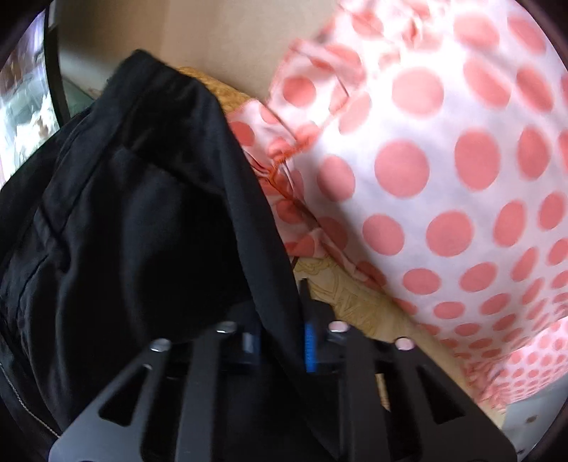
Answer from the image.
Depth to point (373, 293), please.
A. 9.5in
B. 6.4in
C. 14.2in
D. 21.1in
B
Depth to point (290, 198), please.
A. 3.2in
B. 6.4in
B
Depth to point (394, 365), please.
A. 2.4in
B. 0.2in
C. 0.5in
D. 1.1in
A
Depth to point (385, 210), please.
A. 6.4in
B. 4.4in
B
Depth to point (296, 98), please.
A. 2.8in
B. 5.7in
B
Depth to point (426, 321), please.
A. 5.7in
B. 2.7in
A
